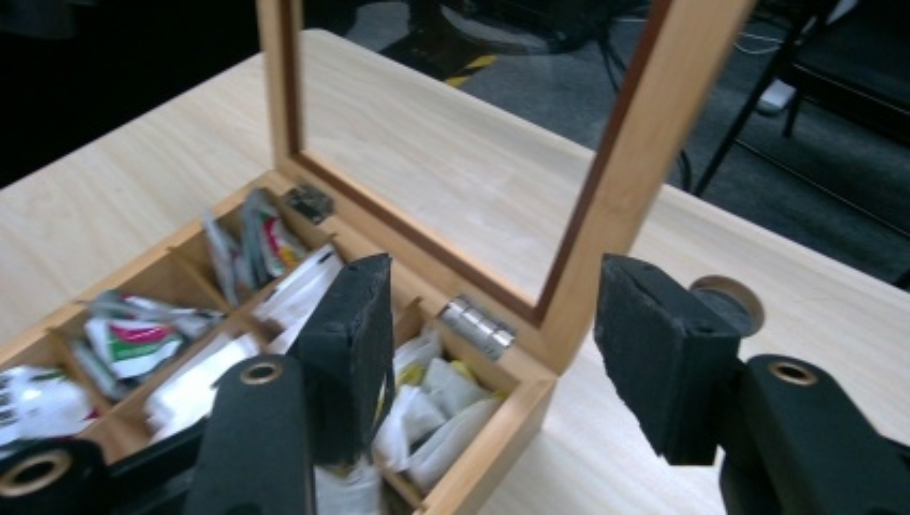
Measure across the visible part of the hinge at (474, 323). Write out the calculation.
True size ≈ 3.7 cm
Edge pixels: (448, 304), (507, 347)
Size in the image = √((507 - 448)² + (347 - 304)²) = 73 px
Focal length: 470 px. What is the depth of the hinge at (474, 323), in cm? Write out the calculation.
Depth = focal length × true size / size in the image = 470 × 3.7 / 73 = 23.8 cm
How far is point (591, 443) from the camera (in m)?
0.269
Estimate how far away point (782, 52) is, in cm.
91.6
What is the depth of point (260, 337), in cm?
23.7
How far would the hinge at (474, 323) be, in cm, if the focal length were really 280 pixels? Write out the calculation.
Depth = focal length × true size / size in the image = 280 × 3.7 / 73 = 14.2 cm
